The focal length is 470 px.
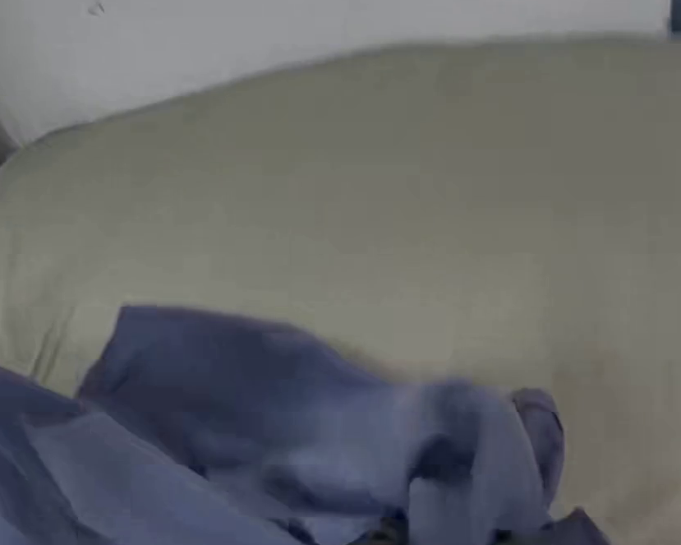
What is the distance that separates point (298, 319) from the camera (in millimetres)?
394

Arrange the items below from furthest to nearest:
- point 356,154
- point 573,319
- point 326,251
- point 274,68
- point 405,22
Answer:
point 274,68, point 405,22, point 356,154, point 326,251, point 573,319

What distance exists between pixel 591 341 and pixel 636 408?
60 millimetres

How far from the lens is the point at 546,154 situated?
453 millimetres

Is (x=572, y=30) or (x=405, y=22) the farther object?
(x=405, y=22)

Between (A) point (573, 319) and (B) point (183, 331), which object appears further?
(B) point (183, 331)

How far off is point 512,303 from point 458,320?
0.043 m

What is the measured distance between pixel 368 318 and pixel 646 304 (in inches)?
8.63

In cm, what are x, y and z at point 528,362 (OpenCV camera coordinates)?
(13.0, 6.2, 30.1)

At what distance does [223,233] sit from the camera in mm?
519

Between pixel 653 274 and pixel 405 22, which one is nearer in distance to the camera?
pixel 653 274

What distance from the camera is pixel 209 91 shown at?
3.020 ft

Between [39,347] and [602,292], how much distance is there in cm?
60.0

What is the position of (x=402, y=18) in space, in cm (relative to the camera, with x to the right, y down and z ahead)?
(9.5, -48.1, 80.1)

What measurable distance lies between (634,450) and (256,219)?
42.8 cm

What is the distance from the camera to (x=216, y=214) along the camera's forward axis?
0.552 m

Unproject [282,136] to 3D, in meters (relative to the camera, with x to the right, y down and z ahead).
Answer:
(-0.086, -0.190, 0.648)

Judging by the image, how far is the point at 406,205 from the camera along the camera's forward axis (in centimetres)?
45.7

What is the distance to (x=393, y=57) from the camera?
0.765 m

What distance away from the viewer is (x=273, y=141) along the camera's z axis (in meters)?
0.644

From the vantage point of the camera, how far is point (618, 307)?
30.3cm

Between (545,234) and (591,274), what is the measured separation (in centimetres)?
6.0

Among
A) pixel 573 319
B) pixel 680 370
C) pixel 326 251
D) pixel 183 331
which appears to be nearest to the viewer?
pixel 680 370
